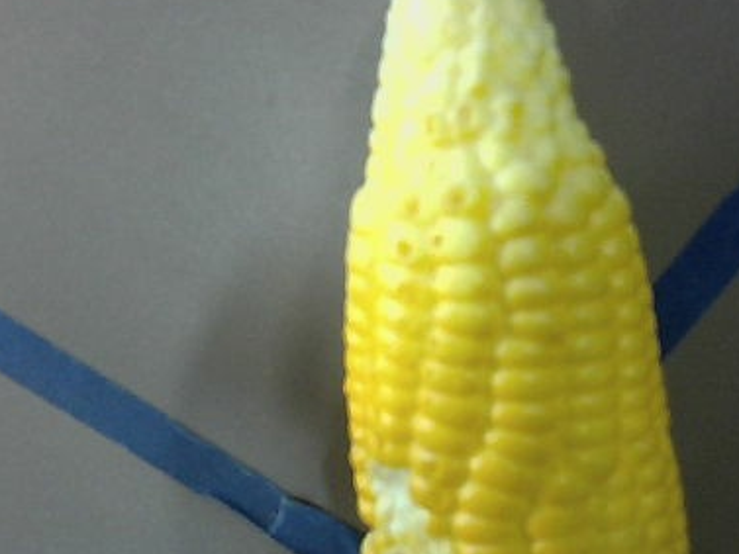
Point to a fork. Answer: I can't find the fork in this picture.
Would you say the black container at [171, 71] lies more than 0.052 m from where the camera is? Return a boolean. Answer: There isn't a black container in this view.
At what distance from the camera does the point at [516, 421] appear, in meters? A rough figure will do. Answer: It's 0.11 m away.
Tell me the distance between the point at [149, 306] and the point at [471, 470]. Use meters. A rough figure will do. Answer: I'd say 0.07 m.
